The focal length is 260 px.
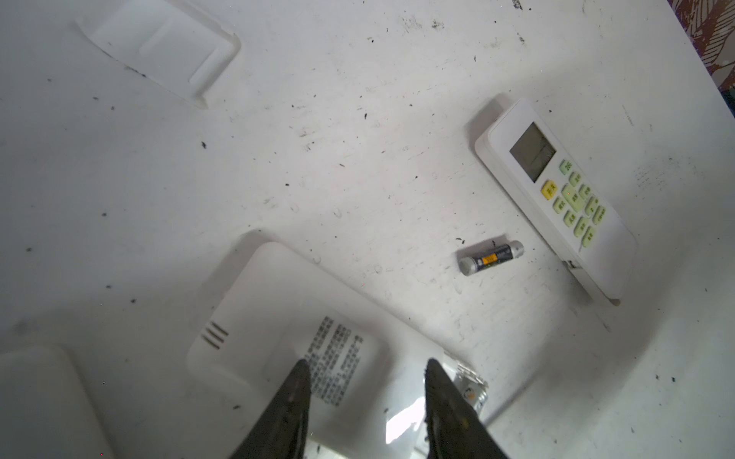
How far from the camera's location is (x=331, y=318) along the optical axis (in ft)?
0.34

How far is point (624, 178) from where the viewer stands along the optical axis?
21.9 cm

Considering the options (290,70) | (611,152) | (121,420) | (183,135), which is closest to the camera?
(121,420)

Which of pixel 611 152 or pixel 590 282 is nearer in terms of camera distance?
pixel 590 282

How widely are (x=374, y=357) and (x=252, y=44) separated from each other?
0.16m

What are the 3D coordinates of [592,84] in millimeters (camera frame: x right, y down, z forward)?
(206, -118, 234)

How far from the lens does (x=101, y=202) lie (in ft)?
0.33

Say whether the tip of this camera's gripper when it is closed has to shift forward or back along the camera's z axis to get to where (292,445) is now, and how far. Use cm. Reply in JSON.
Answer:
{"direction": "back", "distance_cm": 1.9}

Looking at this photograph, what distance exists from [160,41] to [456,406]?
18.0cm

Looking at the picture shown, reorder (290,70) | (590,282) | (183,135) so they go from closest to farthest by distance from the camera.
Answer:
(183,135) → (290,70) → (590,282)

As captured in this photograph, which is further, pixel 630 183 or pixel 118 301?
pixel 630 183

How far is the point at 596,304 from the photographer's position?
6.99 inches

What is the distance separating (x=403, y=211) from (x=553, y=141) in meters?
0.12

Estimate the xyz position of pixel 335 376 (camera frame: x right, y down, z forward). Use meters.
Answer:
(-0.012, 0.056, 0.101)

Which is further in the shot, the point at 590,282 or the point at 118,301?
the point at 590,282

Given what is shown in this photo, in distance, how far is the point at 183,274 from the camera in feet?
0.35

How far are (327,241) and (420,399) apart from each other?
0.250ft

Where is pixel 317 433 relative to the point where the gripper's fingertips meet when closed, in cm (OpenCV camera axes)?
(-1.7, 2.2, 0.1)

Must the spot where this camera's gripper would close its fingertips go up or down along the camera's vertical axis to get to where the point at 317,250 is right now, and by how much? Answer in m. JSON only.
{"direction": "up", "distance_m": 0.039}

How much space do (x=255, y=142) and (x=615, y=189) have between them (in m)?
0.27

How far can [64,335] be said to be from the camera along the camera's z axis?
0.09 metres

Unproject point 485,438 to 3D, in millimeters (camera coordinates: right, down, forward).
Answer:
(29, 48, 62)

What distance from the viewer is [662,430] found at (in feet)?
0.57

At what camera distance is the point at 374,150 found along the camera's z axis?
145 mm

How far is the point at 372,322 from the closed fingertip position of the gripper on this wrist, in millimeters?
20

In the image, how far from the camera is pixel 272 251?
106mm

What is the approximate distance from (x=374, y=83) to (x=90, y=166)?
139 millimetres
